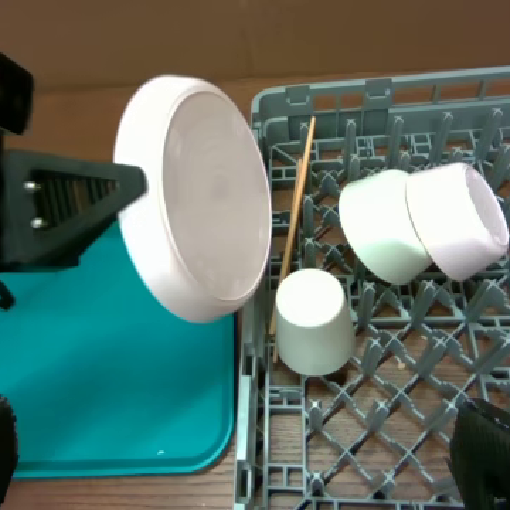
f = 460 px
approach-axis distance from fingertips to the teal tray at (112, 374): 333 millimeters.
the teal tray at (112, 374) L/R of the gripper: Left.
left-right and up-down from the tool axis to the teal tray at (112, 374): Left 135 millimeters, down 261 millimeters.
